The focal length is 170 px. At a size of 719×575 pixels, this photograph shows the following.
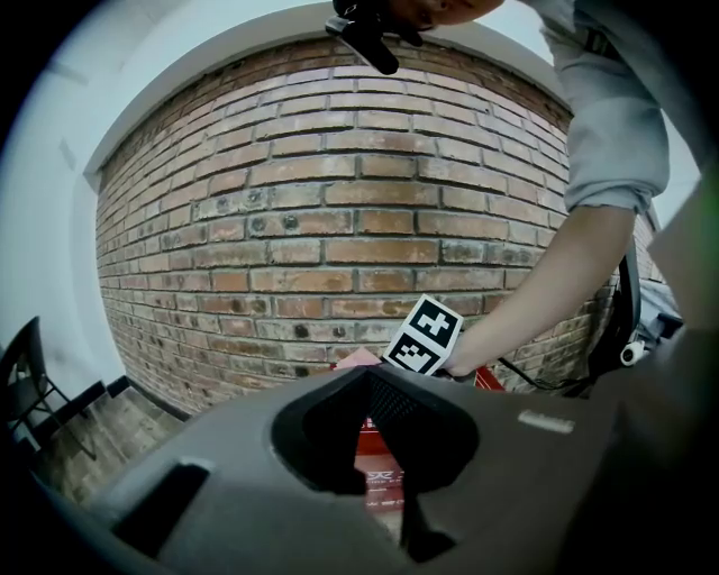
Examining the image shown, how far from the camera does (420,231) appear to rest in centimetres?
32.9

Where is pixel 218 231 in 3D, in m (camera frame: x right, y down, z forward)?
(-0.344, -0.129, 0.326)

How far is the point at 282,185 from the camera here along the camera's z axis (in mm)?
310

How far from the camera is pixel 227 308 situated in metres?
0.361

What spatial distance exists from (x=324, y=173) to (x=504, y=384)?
791 mm

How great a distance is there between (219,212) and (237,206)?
57 millimetres

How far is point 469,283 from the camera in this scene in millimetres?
350

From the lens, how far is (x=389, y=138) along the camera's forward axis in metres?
0.291

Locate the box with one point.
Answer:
(380, 469)

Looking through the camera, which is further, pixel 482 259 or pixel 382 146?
pixel 482 259

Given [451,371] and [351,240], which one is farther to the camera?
[351,240]

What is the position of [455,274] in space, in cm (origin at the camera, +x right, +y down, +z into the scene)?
(20.7, -2.4, 34.6)

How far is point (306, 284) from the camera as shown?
1.147 ft

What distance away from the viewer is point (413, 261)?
34.1 centimetres

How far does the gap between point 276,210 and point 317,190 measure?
0.097 metres

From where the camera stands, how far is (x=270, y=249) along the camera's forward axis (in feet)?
1.106

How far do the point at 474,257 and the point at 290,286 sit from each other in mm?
414

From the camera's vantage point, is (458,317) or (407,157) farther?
(407,157)
